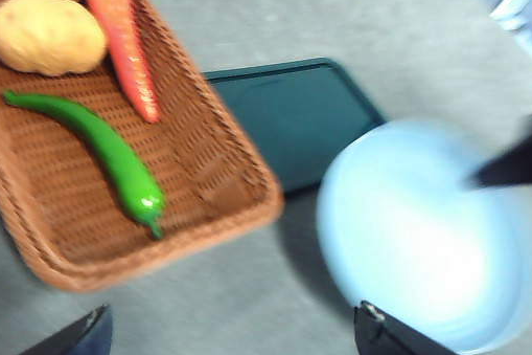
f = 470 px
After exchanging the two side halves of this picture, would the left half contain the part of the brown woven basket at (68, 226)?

no

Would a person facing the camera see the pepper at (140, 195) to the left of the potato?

yes

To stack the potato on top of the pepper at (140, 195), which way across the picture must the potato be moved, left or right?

right

